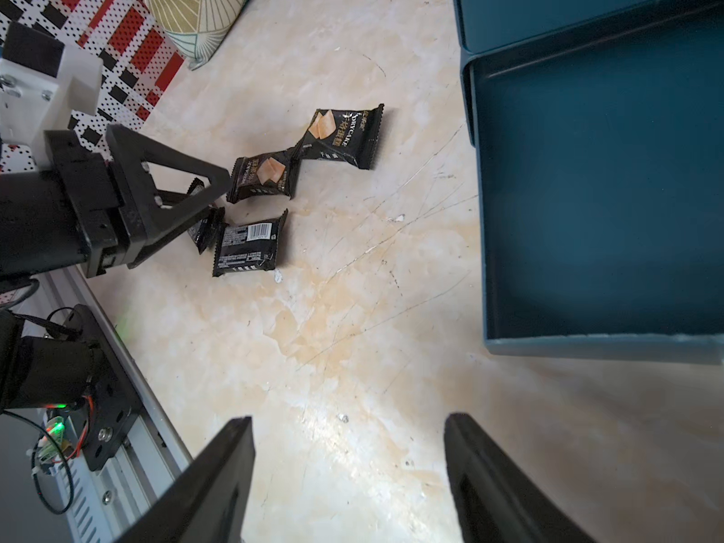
For this image, determine the depth of the bottom tray at (612, 188). (Unit: mm) Leave out the unit.
Answer: 189
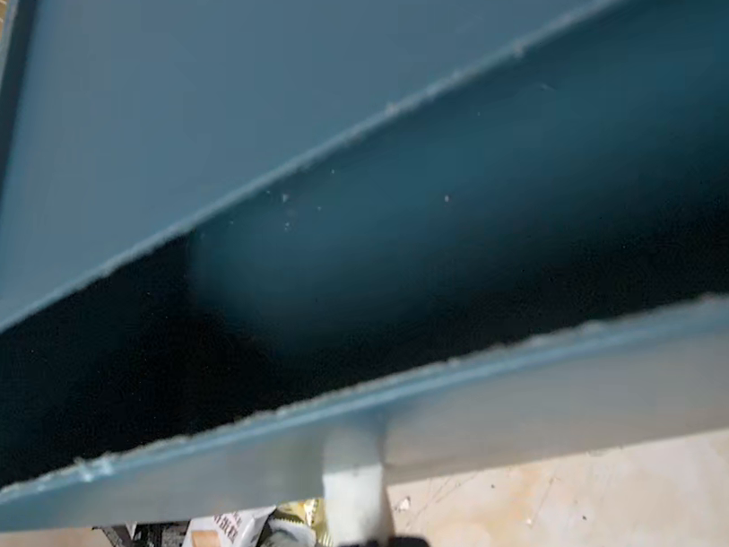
For this image, determine the depth of point (478, 47). (Unit: mm) Leave out the unit.
Answer: 63
